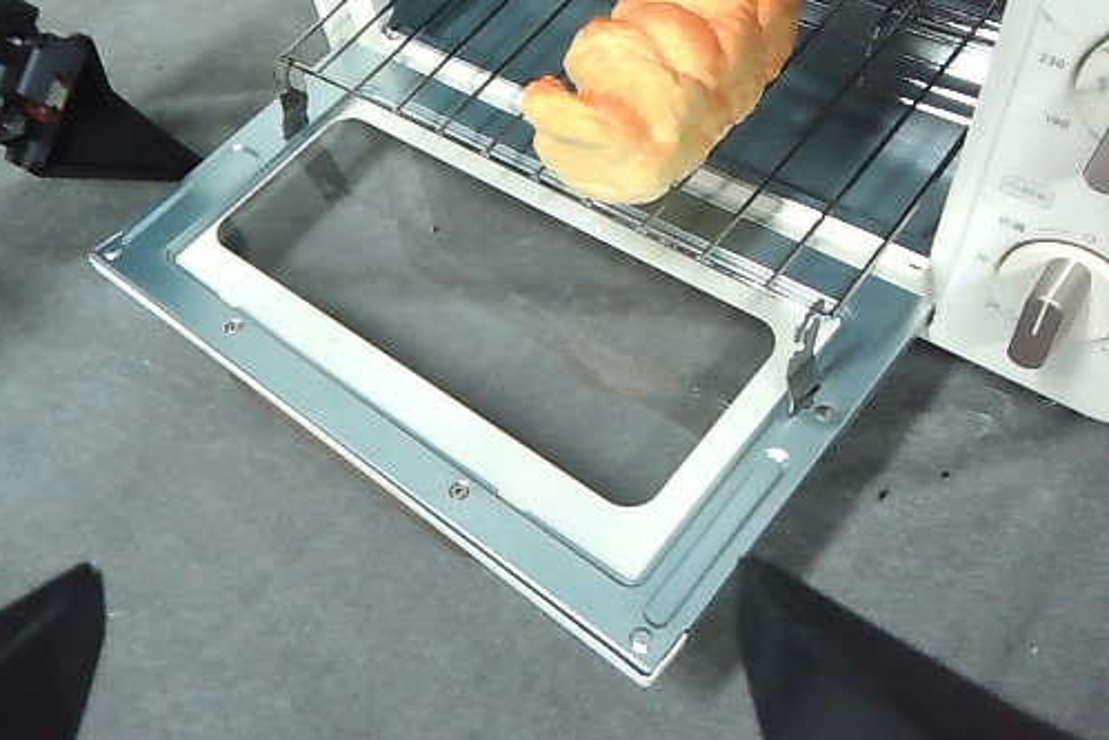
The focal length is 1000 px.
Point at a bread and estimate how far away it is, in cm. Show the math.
Location: (687, 54)
Edges: (620, 3), (738, 121)
Apparent size = √((738 - 620)² + (121 - 3)²) = 167 px
True size ≈ 5.7 cm
Depth = focal length × true size / apparent size = 1000 × 5.7 / 167 = 34.1 cm
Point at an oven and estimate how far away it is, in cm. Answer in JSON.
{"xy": [598, 387], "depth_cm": 40.1}
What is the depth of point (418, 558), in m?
0.375
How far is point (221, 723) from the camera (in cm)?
35.4
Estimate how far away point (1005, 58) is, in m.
0.254
